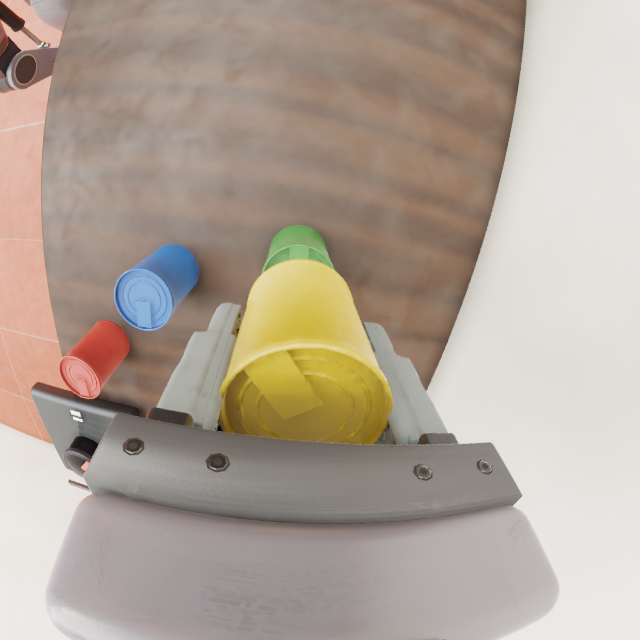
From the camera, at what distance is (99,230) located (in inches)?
10.74

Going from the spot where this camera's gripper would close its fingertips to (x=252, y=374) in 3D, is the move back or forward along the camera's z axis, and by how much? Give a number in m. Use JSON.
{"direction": "back", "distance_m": 0.064}

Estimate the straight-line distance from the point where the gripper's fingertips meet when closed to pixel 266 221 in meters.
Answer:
0.175

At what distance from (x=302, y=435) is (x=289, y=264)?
8.1cm

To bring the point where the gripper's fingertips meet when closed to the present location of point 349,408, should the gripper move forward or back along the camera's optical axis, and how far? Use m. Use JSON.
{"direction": "back", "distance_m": 0.053}

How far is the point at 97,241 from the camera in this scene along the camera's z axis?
27.8 centimetres

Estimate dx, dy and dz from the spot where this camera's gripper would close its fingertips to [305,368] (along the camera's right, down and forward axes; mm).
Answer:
(6, 5, -62)

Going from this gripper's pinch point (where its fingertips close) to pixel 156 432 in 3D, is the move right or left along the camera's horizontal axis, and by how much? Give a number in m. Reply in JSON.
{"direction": "left", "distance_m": 0.024}

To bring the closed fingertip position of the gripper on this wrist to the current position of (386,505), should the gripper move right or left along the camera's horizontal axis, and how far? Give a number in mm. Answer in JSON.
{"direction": "right", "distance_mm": 23}

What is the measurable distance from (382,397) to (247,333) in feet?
0.160

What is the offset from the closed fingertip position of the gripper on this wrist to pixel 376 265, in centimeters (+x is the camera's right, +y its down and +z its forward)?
(6.8, -6.4, 16.4)

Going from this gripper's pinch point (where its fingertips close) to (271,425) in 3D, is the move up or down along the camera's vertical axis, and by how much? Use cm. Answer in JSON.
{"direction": "down", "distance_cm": 2.6}

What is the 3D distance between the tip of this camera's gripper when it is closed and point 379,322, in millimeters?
208

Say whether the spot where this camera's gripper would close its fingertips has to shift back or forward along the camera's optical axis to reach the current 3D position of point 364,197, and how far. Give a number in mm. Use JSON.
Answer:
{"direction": "forward", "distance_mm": 131}

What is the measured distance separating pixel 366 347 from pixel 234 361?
0.136 feet

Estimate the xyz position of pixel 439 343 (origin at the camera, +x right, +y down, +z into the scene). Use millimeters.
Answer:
(145, 28, 366)

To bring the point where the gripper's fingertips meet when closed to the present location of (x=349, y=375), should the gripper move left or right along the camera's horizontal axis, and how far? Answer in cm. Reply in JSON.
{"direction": "right", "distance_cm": 1.9}

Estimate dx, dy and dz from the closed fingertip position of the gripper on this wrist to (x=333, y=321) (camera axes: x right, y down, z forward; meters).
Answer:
(0.015, -0.009, -0.052)

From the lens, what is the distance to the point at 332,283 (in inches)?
5.38

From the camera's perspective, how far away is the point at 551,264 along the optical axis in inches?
8.24
